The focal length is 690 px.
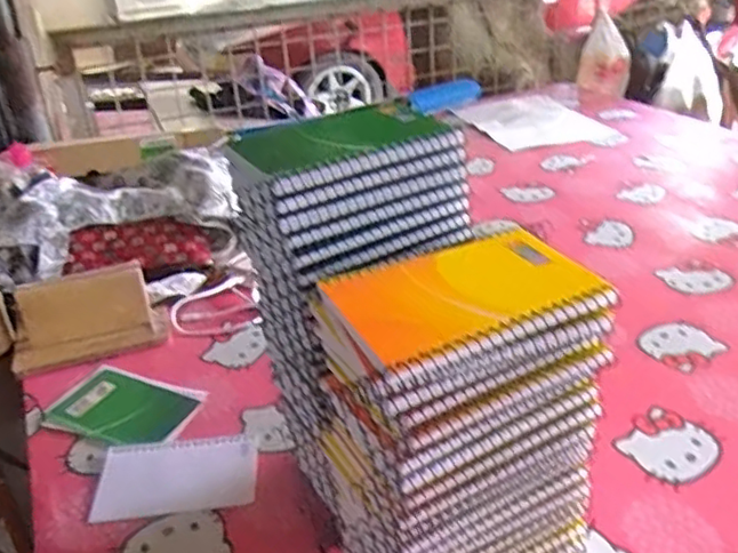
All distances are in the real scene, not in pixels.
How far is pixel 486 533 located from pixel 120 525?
0.304m

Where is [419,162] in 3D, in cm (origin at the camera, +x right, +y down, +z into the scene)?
(3.1, -6.9, 42.1)

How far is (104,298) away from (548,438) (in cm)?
54.7

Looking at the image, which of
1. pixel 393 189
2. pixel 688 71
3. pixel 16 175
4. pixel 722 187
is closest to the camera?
pixel 393 189

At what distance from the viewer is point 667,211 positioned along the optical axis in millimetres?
975

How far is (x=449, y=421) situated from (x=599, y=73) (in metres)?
1.468

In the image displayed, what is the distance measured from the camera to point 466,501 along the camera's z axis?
365 millimetres

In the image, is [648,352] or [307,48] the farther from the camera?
[307,48]

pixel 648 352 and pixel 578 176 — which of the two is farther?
pixel 578 176

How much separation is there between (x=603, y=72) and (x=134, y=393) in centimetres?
135.0

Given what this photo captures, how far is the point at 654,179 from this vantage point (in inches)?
43.10

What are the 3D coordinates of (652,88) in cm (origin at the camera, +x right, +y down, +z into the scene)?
(69.3, -45.9, 168.2)

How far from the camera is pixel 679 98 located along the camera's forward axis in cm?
167.4

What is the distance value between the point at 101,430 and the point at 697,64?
161.9 cm

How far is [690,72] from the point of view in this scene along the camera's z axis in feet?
5.474

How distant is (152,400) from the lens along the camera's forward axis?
671 millimetres

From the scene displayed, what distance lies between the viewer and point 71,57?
1228 mm

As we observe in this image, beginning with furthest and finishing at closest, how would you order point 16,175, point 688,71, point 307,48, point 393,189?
point 688,71
point 307,48
point 16,175
point 393,189

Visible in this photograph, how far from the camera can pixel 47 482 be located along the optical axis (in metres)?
0.579

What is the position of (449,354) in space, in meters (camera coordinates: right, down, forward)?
(0.037, 0.036, 0.318)

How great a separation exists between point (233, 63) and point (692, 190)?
1.005 metres

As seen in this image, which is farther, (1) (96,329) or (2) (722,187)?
(2) (722,187)

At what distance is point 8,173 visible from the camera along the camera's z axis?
0.692 metres
